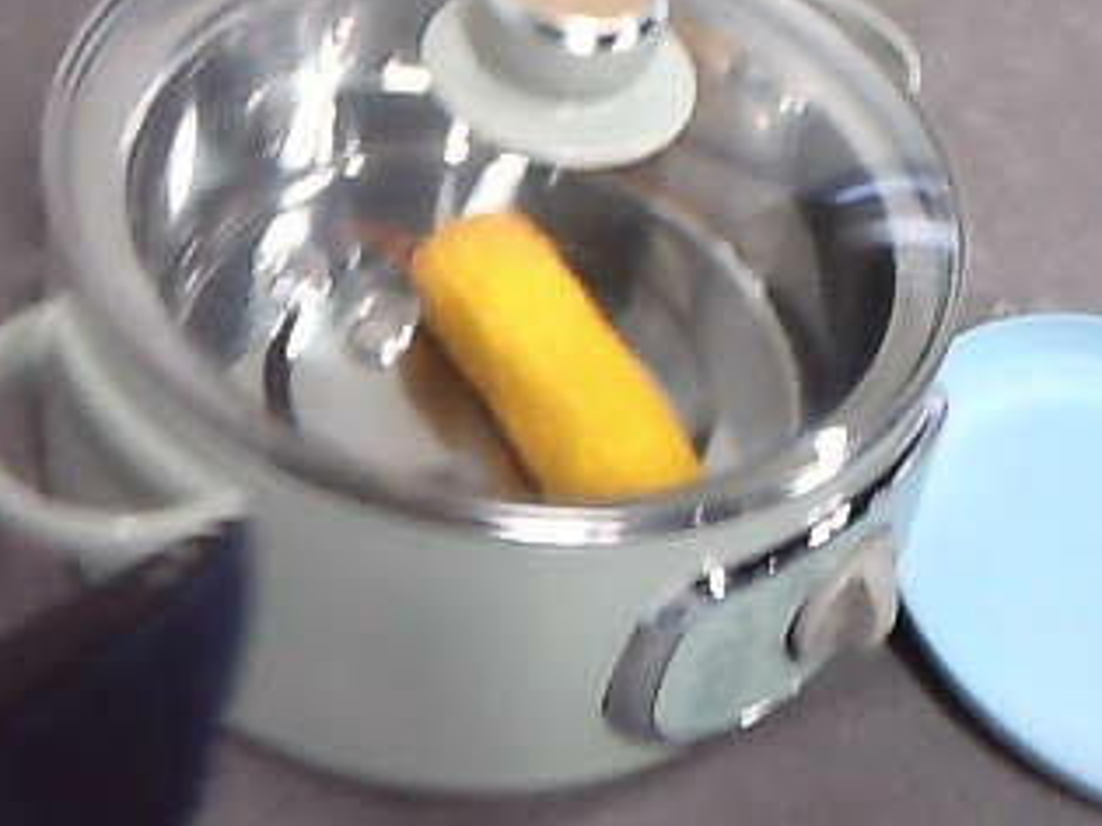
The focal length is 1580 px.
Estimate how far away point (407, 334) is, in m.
0.504
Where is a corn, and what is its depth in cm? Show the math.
Position in the image: (578, 400)
Edges: (491, 406), (606, 326)
Span in pixels = sqrt((606 - 491)^2 + (406 - 326)^2) = 140 px
Real span: about 4.0 cm
Depth = focal length * real span / span in pixels = 1580 * 4.0 / 140 = 45.1 cm
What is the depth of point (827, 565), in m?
0.395
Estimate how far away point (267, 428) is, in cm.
34.7
